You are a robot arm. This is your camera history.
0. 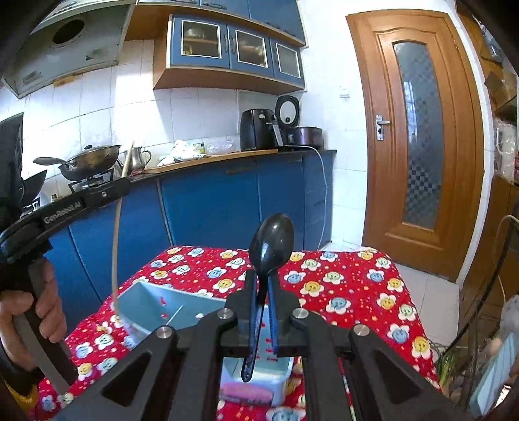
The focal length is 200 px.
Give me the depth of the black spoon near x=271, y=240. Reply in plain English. Roughly 4.6 in from the viewpoint.
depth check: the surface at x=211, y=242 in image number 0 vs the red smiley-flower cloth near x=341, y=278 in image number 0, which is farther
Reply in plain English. The surface at x=211, y=242 in image number 0, it's more distant.
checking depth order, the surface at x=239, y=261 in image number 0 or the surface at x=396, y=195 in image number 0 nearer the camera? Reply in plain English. Looks like the surface at x=239, y=261 in image number 0.
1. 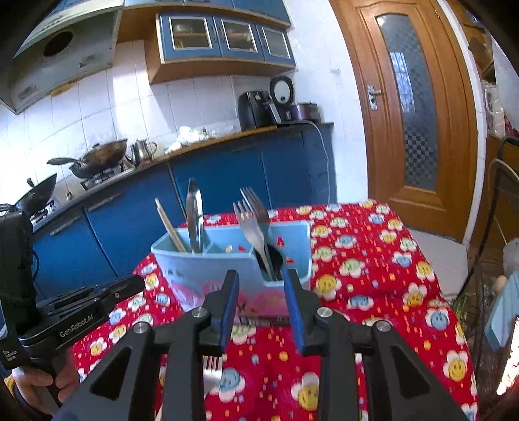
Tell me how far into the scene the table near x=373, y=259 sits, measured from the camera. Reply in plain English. I'd estimate 10.8 in.
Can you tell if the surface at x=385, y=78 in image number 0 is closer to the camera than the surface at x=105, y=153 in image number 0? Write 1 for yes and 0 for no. 0
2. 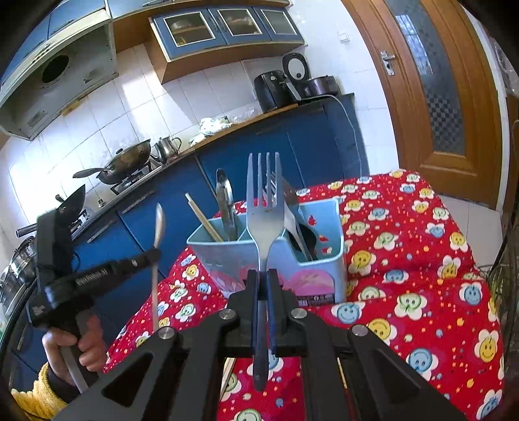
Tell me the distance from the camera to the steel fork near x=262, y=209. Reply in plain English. Estimated at 5.4 in.
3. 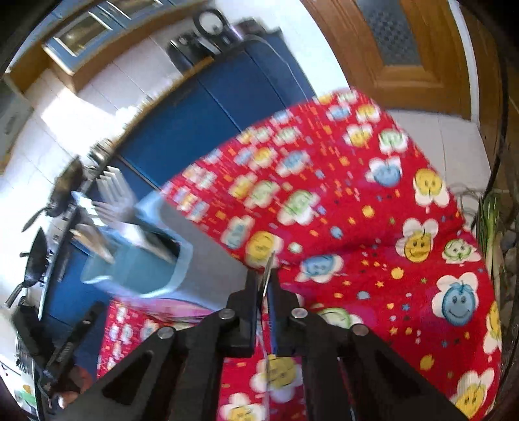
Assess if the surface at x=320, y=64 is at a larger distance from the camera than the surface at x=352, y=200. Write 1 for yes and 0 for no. 1
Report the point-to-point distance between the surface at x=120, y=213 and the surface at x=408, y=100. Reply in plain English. About 56.9 in, straight-line.
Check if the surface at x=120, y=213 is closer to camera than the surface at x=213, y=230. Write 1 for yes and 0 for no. 1
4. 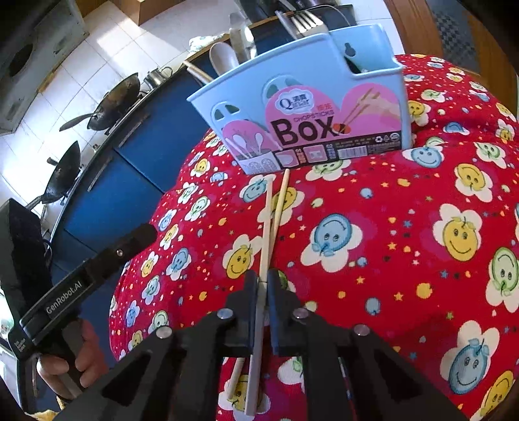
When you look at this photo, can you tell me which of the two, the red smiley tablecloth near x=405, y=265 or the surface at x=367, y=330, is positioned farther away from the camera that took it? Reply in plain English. Farther: the red smiley tablecloth near x=405, y=265
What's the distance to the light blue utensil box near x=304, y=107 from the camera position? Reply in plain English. About 5.2 in from the camera.
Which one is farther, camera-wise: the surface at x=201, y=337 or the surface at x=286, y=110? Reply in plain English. That would be the surface at x=286, y=110.
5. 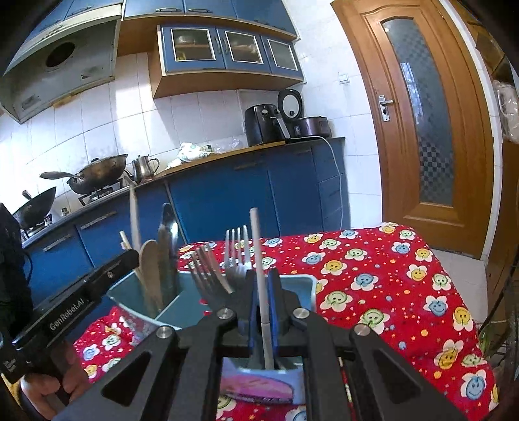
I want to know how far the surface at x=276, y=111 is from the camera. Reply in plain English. Roughly 44.1 in.
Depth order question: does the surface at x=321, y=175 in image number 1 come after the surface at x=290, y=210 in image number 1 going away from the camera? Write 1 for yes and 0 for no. 1
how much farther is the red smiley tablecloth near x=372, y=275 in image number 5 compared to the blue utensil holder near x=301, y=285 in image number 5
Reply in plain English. The gap is 4.3 in.
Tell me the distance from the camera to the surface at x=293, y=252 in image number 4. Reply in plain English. 5.3 in from the camera.
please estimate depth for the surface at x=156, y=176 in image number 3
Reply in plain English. I'd estimate 27.1 in.
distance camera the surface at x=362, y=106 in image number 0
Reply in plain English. The surface at x=362, y=106 in image number 0 sits about 41.9 in away.
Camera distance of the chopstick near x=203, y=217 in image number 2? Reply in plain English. About 11.3 in.
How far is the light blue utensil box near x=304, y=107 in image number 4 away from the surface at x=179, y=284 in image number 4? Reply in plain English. Just about 7.8 in.
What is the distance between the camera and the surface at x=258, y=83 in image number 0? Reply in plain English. It's about 45.5 in away.
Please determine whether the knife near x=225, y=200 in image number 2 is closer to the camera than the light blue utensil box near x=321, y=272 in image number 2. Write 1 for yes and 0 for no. 0
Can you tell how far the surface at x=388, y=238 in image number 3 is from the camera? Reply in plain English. That's 5.1 in.
